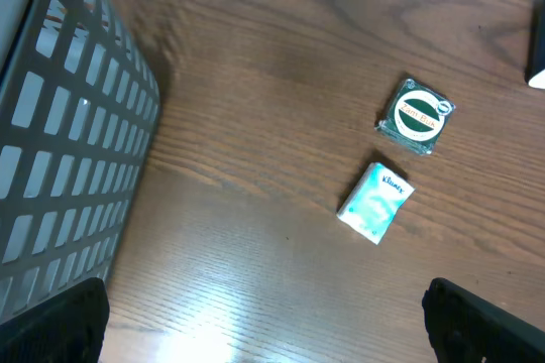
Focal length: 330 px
Moving the green-and-white round label toward the teal tissue pack: up or down, as seen in the picture?
Answer: Down.
Is the green-and-white round label too wide for a 0.12 m grip?
Answer: No.
Which horizontal direction should the green-and-white round label be moved so that it is in the centre of the image, not off to one side?
Answer: Left.
Does the teal tissue pack span less than 0.02 m in width?
Answer: No.
Must the teal tissue pack go left or right to be in the horizontal centre of the picture?
Answer: Left.
